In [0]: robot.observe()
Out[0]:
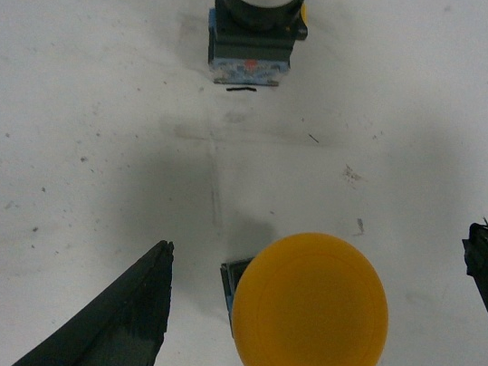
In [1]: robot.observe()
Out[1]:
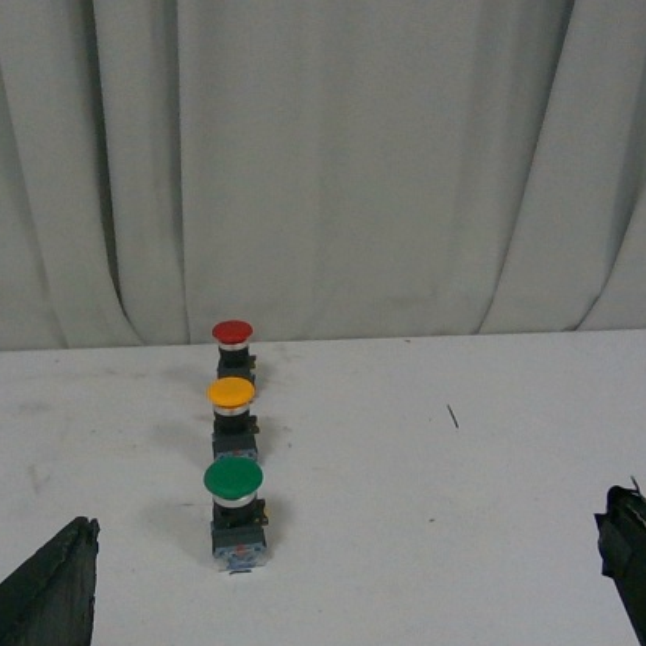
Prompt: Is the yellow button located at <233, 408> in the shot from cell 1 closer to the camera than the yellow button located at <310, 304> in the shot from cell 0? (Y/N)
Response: N

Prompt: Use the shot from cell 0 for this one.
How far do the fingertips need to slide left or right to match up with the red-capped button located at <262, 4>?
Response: Left by 13 mm

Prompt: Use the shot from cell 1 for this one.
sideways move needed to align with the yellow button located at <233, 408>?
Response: Left by 43 mm

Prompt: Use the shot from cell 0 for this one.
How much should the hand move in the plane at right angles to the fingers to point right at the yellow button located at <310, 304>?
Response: Right by 0 mm, down by 3 mm

